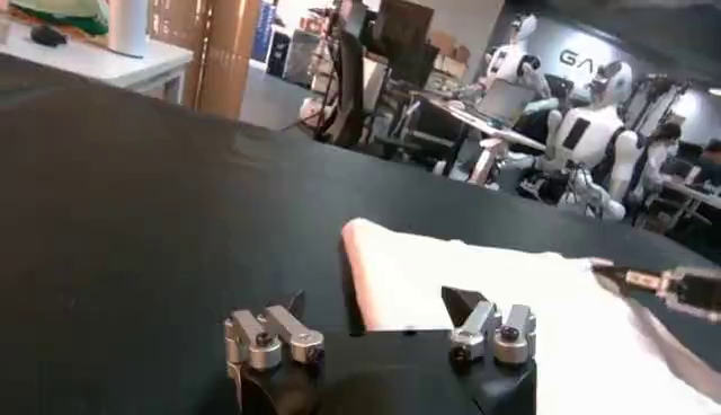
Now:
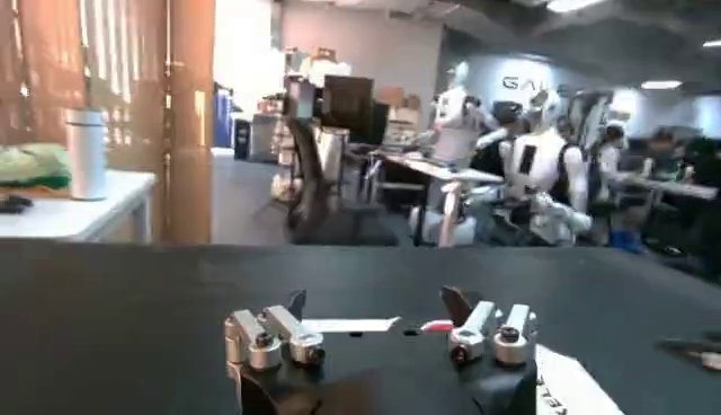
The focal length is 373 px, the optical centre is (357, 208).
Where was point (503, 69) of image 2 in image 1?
[564, 41]
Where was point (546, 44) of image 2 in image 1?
[623, 21]
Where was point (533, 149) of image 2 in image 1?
[585, 124]
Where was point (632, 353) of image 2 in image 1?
[689, 329]
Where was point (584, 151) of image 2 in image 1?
[640, 138]
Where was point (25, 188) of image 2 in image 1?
[60, 26]
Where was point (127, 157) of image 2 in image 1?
[164, 38]
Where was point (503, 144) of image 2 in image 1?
[553, 113]
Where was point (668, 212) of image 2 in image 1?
[701, 224]
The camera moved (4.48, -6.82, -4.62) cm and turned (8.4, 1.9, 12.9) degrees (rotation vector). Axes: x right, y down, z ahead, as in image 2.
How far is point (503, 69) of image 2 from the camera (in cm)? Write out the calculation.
Match in image 1: (564, 41)
Lens distortion: small
Corrected for the turn = (564, 41) rotated by (-8.4, -1.9, -12.9) degrees = (503, 68)
Disparity in y = 68 - 69 = -1 px, too small to triangulate
Depth by eye ~ 584.1 cm
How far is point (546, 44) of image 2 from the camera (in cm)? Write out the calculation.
Match in image 1: (623, 21)
Lens distortion: small
Corrected for the turn = (623, 21) rotated by (-8.4, -1.9, -12.9) degrees = (550, 40)
Disparity in x = 550 - 546 = 4 px, too small to triangulate
Depth by eye ~ 564.0 cm
